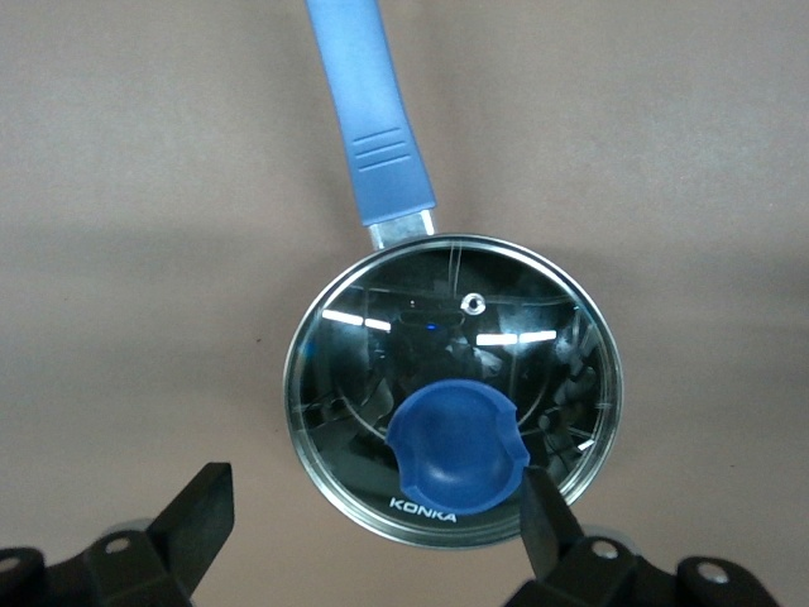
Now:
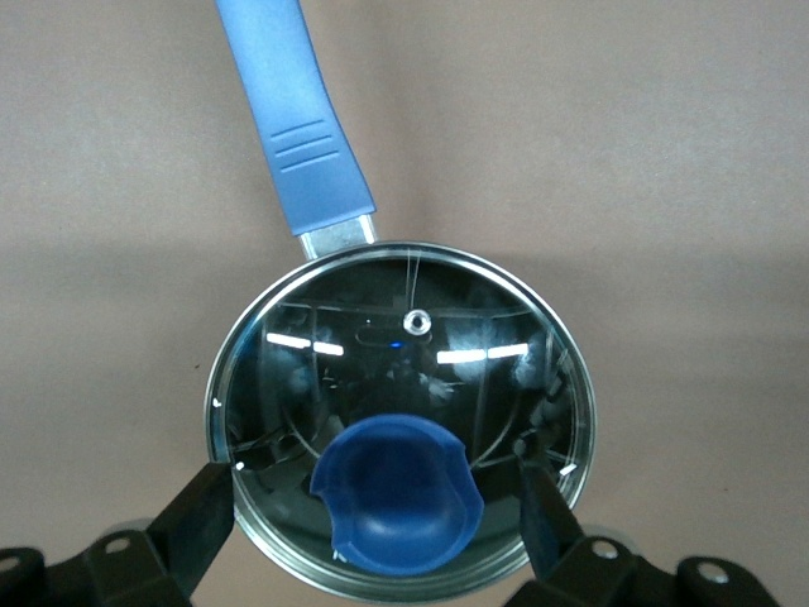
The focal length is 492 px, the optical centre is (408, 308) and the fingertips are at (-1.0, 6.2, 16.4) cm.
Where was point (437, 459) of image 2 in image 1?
[492, 418]
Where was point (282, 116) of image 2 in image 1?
[364, 124]
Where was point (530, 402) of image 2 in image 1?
[557, 382]
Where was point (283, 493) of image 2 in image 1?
[330, 452]
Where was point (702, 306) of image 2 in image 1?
[718, 298]
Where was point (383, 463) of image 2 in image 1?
[446, 420]
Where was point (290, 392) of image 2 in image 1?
[360, 361]
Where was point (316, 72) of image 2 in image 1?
[395, 87]
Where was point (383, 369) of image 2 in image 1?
[443, 344]
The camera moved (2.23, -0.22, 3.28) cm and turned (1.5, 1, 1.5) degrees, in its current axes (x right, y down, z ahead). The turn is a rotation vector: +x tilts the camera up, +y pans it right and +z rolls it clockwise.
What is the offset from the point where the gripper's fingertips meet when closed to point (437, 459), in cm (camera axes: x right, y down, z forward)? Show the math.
In image 1: (492, 418)
Lens distortion: small
Corrected for the turn = (492, 418) rotated by (-1.5, -1, -1.5) degrees = (487, 429)
Parallax in x = 487 − 437 = 50 px
Pixels from centre = 487 − 408 = 79 px
Depth = (focal length × move right − pixels from centre × move ahead) / parallax = (492 × 2.23 − 79 × 3.28) / 50 = (1097.16 − 259.12) / 50 = 838.04 / 50 = 16.8 cm
Right of the camera = (x − centre x) × depth / focal length = (437 − 408) × 16.8 / 492 = 1.0 cm
Down from the camera = (y − centre y) × depth / focal length = (459 − 308) × 16.8 / 492 = 5.2 cm
Offset = (right, down, depth) − fingertips = (1.0, 5.2, 16.8) − (-1.0, 6.2, 16.4) = (2.0, -1.0, 0.4) cm
Between the fingers? maybe
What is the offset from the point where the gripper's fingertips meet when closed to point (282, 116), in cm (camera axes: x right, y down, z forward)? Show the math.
In image 1: (364, 124)
Lens distortion: small
Corrected for the turn = (364, 124) rotated by (-1.5, -1, -1.5) degrees = (351, 140)
Parallax in x = 351 − 282 = 69 px
Pixels from centre = 351 − 408 = -57 px
Depth = (focal length × move right − pixels from centre × move ahead) / parallax = (492 × 2.23 − (-57) × 3.28) / 69 = (1097.16 − (-186.96)) / 69 = 1284.12 / 69 = 18.6 cm
Right of the camera = (x − centre x) × depth / focal length = (282 − 408) × 18.6 / 492 = -4.8 cm
Down from the camera = (y − centre y) × depth / focal length = (116 − 308) × 18.6 / 492 = -7.3 cm
Offset = (right, down, depth) − fingertips = (-4.8, -7.3, 18.6) − (-1.0, 6.2, 16.4) = (-3.8, -13.5, 2.2) cm
Between the fingers? no
